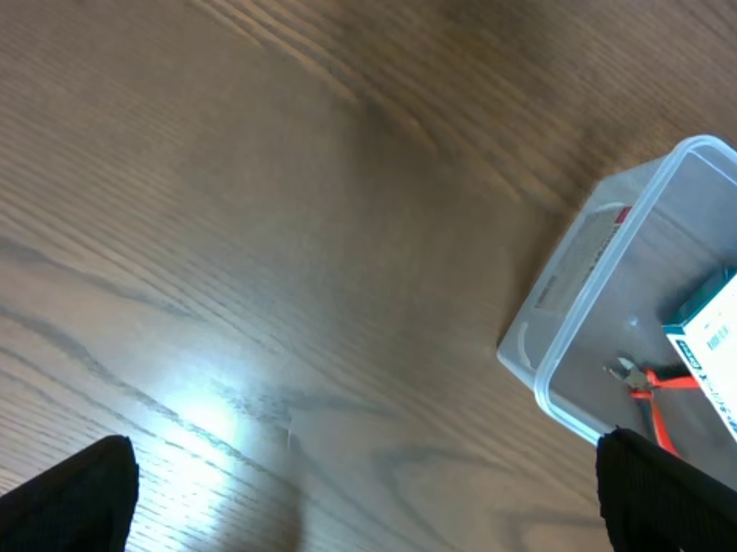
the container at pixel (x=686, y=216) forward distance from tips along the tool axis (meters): 0.296
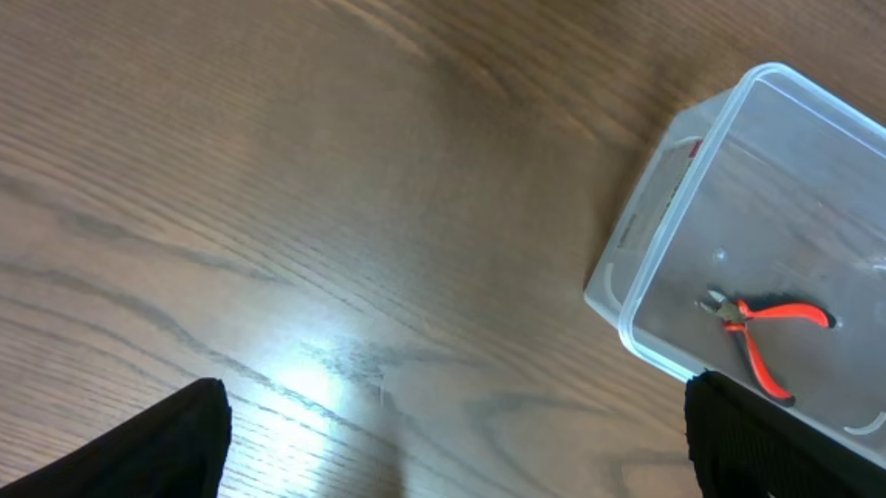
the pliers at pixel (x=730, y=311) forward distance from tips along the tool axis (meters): 0.245
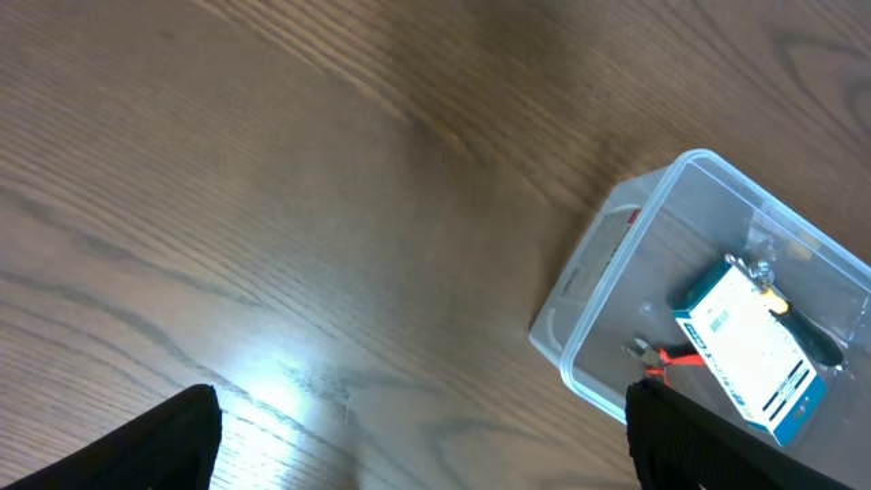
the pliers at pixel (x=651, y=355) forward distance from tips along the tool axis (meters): 0.239
